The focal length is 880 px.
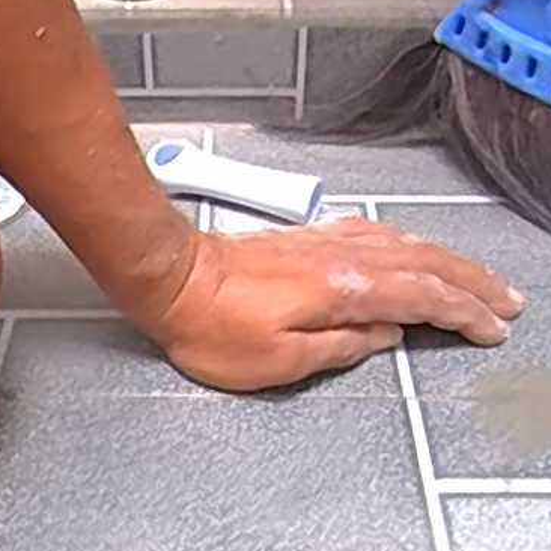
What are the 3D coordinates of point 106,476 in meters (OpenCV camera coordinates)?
(-0.074, 0.086, 0.390)

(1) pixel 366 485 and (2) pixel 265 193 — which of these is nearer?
(1) pixel 366 485

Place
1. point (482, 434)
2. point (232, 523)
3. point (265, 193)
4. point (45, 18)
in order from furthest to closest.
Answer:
point (265, 193)
point (482, 434)
point (232, 523)
point (45, 18)

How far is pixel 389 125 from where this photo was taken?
57.8 centimetres

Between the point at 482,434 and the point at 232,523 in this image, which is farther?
the point at 482,434

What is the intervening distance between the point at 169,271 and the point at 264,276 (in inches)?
1.77

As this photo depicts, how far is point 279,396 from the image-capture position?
1.399ft

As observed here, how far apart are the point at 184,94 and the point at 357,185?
0.132 meters

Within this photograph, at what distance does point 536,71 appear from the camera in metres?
0.502

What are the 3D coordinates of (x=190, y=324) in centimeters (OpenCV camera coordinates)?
(-4.0, 2.2, 41.0)

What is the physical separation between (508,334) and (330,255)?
0.341 feet

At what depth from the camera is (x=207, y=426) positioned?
16.22 inches

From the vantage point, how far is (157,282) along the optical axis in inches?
15.68

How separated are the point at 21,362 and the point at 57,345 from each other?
0.019 metres

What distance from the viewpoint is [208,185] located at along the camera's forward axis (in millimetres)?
527

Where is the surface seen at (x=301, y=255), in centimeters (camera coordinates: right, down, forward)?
(1.2, -1.1, 42.6)

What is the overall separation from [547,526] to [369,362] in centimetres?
10.8

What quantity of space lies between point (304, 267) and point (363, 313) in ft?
0.116

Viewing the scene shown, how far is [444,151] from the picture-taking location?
1.881 ft

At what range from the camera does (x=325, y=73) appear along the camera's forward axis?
1.898 ft

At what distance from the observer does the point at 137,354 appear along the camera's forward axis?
441 mm

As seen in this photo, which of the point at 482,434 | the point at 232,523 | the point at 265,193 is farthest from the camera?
the point at 265,193
